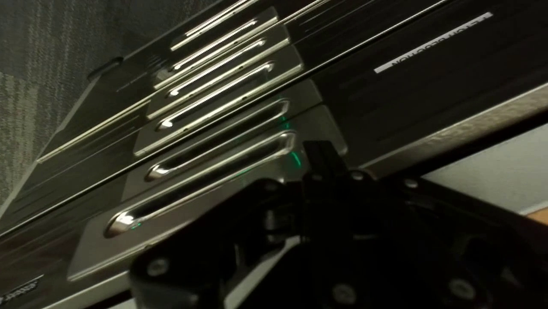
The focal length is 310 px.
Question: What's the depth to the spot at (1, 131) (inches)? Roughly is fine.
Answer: 48 inches

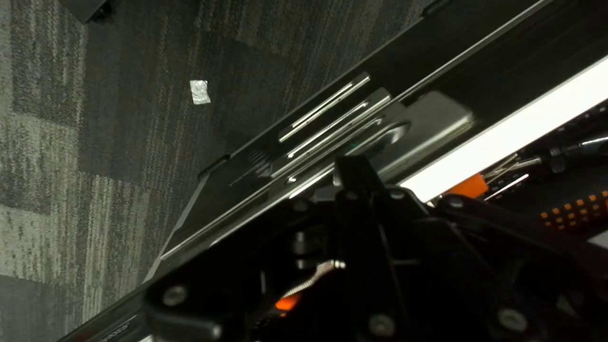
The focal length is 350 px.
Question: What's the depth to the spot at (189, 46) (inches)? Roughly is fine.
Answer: 40 inches

